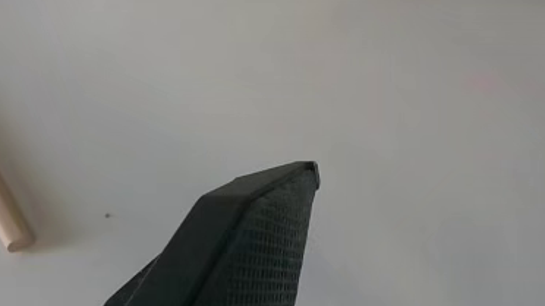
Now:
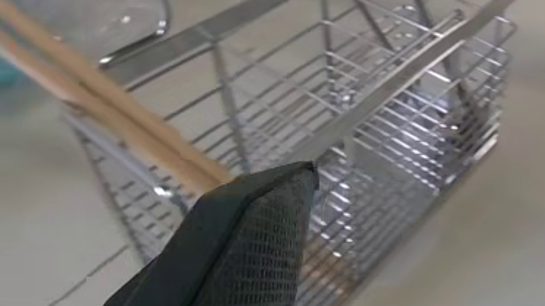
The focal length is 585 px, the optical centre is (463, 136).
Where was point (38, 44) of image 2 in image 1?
out of view
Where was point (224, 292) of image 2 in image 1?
on the gripper
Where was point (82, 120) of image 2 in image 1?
out of view
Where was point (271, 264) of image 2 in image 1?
on the gripper
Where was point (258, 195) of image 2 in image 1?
on the gripper
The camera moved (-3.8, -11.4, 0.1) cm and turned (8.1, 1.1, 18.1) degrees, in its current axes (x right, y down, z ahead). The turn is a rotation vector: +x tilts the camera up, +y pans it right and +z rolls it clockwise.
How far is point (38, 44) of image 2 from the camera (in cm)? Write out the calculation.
Same point in image 1: out of view, so can't triangulate
Depth by eye ~ 19.5 cm
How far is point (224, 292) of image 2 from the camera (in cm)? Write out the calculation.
Same point in image 1: it moves with the camera, so can't triangulate
Depth by eye ~ 6.7 cm
